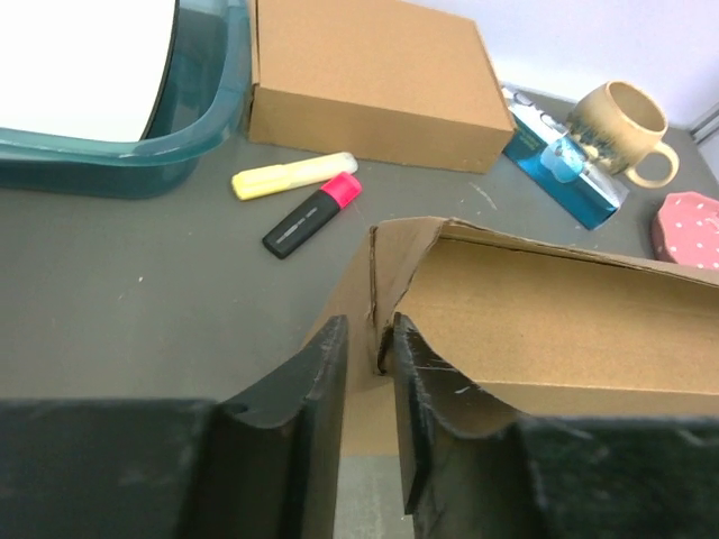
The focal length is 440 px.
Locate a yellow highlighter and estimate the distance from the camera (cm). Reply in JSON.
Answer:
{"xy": [294, 177], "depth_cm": 38.3}

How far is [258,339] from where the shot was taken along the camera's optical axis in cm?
31.9

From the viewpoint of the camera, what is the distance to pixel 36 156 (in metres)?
0.25

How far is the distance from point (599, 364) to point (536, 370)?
0.098 ft

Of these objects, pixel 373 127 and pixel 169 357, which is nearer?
pixel 169 357

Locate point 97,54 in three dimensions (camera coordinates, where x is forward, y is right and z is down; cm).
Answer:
(33.9, -20.9, -16.9)

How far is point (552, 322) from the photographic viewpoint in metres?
0.17

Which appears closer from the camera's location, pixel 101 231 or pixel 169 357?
pixel 169 357

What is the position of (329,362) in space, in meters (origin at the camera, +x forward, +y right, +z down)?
(0.104, -0.008, 0.022)

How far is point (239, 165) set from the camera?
0.39 meters

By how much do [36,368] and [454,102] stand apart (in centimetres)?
40.0

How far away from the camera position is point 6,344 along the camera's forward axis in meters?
0.27

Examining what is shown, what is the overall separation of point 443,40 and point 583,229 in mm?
262

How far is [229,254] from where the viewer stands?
34.4 centimetres

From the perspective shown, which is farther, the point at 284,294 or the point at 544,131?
the point at 544,131

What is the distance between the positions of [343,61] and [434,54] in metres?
0.11

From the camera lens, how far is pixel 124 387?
0.907 ft

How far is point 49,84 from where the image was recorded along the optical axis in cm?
31.6
